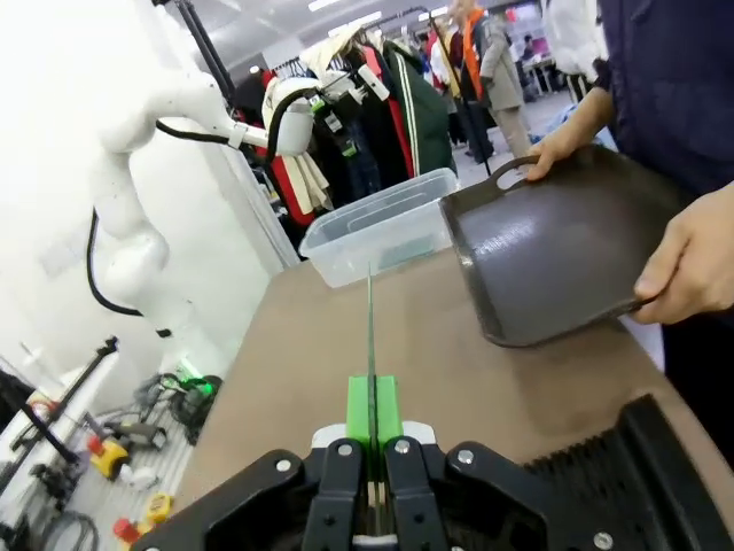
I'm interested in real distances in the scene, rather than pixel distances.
- What's the distance between point column 584, row 339 and point column 228, row 272? Tell me briefly.
- roughly 185.8cm
- I need the actual distance from point column 21, row 330 to point column 307, row 468, not the on-screen one. Tell me briefly.
- approx 303.8cm
- Which one is deeper in the image, point column 21, row 330 or point column 510, row 440? Tell me briefly.
- Point column 21, row 330.
- Which is the more distant of point column 584, row 339 and point column 514, row 455? Answer in a sentence.
- Point column 584, row 339 is further.
- What's the distance from my viewpoint to point column 307, row 468? Answer in a sentence.
- It's about 10.8cm away.
